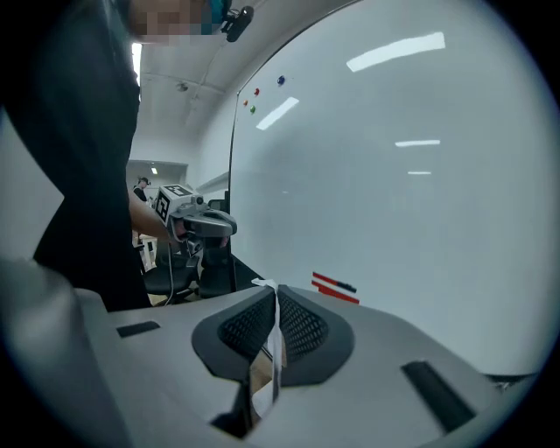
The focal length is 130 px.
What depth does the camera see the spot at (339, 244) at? 22.6 centimetres.
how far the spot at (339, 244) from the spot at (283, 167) 22.4 centimetres.
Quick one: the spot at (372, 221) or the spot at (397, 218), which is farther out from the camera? The spot at (372, 221).
